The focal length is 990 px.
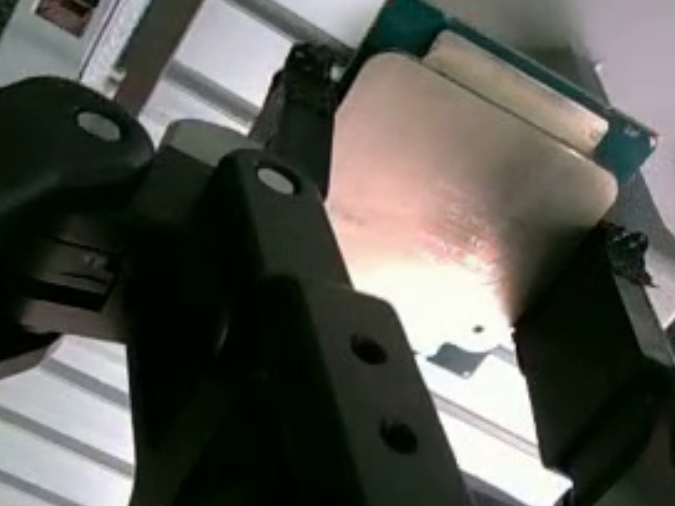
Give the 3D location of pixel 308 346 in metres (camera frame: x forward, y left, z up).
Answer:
(0.083, 0.002, -0.008)

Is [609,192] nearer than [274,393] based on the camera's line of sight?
No

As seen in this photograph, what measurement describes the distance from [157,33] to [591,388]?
259mm

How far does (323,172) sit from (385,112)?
0.78 inches

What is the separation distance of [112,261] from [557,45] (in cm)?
28.5

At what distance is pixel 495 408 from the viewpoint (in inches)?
18.05

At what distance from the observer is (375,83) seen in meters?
0.134

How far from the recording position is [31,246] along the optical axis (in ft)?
0.335

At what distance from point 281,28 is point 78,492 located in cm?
26.7

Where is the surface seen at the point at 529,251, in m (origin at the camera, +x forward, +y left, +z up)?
(0.147, -0.029, 0.000)

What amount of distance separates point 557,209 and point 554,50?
0.232 m

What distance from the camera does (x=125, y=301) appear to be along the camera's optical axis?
108 millimetres

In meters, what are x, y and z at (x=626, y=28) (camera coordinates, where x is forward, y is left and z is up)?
(0.355, -0.105, 0.082)

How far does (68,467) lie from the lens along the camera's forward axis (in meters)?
0.492

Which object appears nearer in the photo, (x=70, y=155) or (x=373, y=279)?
(x=70, y=155)

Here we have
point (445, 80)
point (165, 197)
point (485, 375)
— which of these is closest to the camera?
point (165, 197)

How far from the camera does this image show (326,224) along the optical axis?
0.106 metres

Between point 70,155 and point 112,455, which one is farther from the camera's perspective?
point 112,455

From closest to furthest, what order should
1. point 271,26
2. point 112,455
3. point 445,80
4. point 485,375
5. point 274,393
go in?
point 274,393 < point 445,80 < point 271,26 < point 485,375 < point 112,455

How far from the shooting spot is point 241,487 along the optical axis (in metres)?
0.078

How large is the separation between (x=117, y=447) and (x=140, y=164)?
400mm

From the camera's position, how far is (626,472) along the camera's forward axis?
118mm

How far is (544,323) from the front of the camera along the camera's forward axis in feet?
0.486
